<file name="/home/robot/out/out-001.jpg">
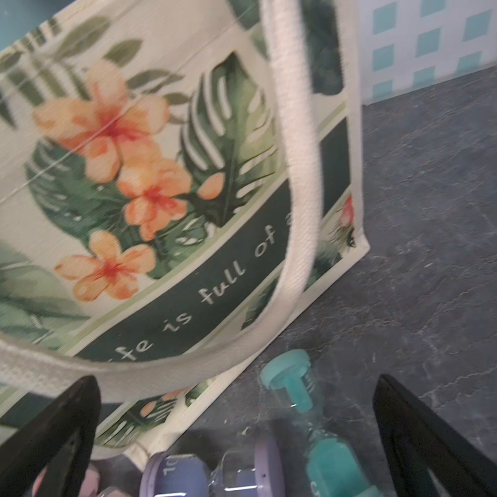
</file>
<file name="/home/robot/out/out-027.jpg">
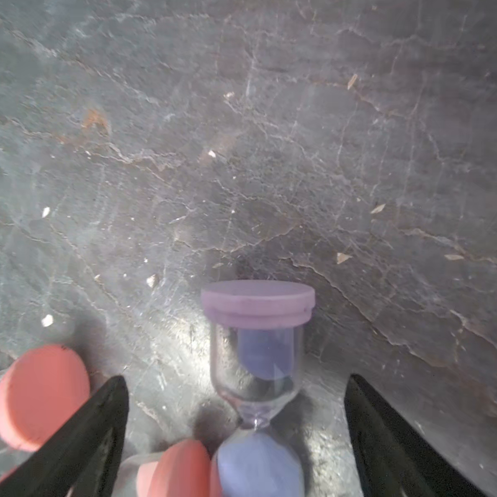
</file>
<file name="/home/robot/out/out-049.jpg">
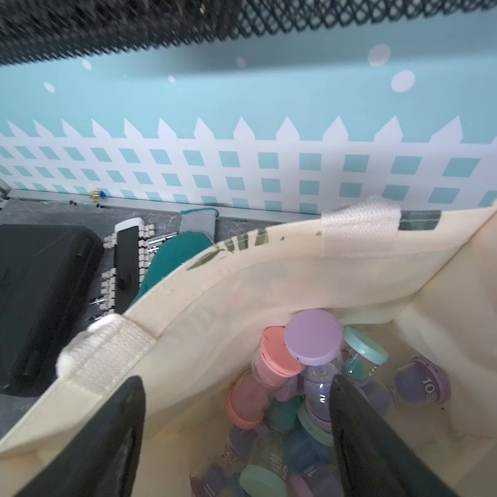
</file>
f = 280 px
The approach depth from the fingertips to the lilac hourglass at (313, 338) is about 9.8 centimetres.
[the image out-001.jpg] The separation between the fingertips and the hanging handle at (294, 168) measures 10.0 centimetres.
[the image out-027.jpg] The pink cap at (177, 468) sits 4.5 centimetres from the gripper's fingertips.
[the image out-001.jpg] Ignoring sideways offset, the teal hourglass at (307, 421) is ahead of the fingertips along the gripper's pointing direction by 8.2 centimetres.
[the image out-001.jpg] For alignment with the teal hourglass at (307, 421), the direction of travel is right.
